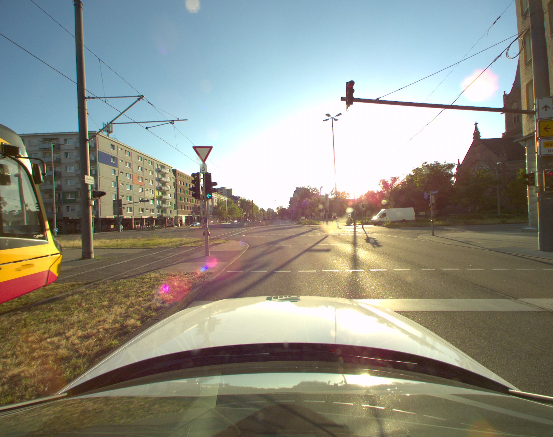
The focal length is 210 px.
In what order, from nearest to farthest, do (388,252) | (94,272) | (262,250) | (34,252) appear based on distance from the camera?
(34,252), (94,272), (388,252), (262,250)

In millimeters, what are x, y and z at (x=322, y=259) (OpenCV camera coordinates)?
(1482, 1490, 7339)

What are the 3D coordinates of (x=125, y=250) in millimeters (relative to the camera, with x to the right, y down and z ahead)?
(-8472, 1792, 11321)

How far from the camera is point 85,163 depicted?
8961 millimetres

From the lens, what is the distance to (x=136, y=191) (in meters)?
54.5

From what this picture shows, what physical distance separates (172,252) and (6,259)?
717 centimetres

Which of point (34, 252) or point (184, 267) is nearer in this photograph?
point (34, 252)

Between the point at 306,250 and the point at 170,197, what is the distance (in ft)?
239

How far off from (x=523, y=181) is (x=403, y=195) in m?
69.0

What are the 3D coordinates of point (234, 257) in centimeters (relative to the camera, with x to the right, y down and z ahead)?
(-184, 157, 832)

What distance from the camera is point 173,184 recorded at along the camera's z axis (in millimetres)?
74483

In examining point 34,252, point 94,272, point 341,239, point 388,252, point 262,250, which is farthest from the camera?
point 341,239

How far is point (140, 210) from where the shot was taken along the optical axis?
2204 inches

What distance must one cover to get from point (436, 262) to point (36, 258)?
1024cm

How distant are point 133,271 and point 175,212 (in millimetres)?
74880

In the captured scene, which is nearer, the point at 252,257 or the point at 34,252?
the point at 34,252

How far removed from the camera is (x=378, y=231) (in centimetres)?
2080

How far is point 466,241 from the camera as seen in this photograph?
1204 centimetres

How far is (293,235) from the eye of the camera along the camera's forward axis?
1848 cm

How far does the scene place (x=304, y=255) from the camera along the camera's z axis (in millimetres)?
8396

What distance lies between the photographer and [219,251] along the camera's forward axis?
9.98 m

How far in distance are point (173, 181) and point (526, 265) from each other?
271 ft
